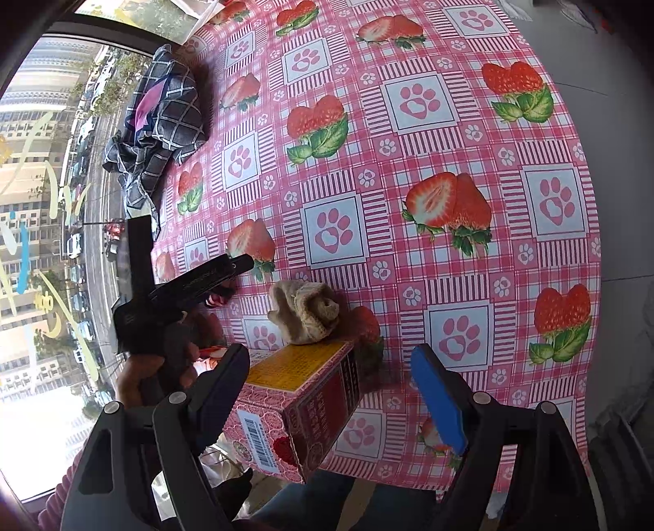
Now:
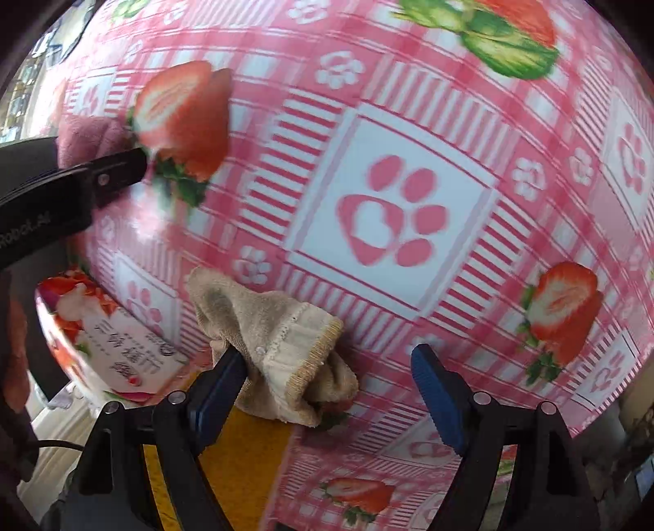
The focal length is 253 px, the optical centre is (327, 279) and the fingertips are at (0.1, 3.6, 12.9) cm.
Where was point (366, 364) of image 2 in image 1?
[366, 295]
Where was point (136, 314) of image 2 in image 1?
[261, 347]
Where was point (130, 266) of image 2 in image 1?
[252, 319]
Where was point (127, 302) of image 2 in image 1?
[254, 343]
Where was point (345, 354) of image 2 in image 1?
[347, 296]
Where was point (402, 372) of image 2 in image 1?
[383, 289]
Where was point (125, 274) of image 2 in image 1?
[250, 326]
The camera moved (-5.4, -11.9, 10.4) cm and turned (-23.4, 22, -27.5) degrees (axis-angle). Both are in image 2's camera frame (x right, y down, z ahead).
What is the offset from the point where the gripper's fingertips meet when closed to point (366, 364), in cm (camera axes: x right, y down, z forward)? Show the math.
In image 1: (366, 295)
Lens distortion: small
With the camera's turn undone = (366, 295) rotated by (23.4, -22, 27.5) degrees = (283, 184)
Shift in y = 184 - 364 = -180 px
Pixels from centre = 184 - 279 = -95 px
Depth = (focal length * move down - pixels from centre * move ahead) / shift = (253 * (-11.9) - (-95) * 10.4) / (-180) = (-3010.7 - (-988)) / (-180) = -2022.7 / (-180) = 11.2 cm
Right of the camera ~ 1.8 cm
Down from the camera ~ 3.9 cm
From the fingertips = (right, down, depth) - fingertips = (1.8, 3.9, 11.2) - (0.1, 3.6, 12.9) = (1.7, 0.3, -1.7) cm
If I closed now, would that point be between the fingertips? yes
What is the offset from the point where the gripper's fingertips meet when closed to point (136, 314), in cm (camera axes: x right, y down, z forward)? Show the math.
In image 1: (261, 347)
Lens distortion: noticeable, but triangulation still works here
With the camera's turn undone = (261, 347) rotated by (23.4, -22, 27.5) degrees = (137, 174)
Shift in y = 174 - 314 = -140 px
Pixels from centre = 174 - 279 = -105 px
Depth = (focal length * move down - pixels from centre * move ahead) / shift = (253 * (-11.9) - (-105) * 10.4) / (-140) = (-3010.7 - (-1092)) / (-140) = -1918.7 / (-140) = 13.7 cm
Right of the camera ~ -13.2 cm
Down from the camera ~ 2.4 cm
From the fingertips = (right, down, depth) - fingertips = (-13.2, 2.4, 13.7) - (0.1, 3.6, 12.9) = (-13.3, -1.2, 0.8) cm
If I closed now, would that point be between the fingertips? no
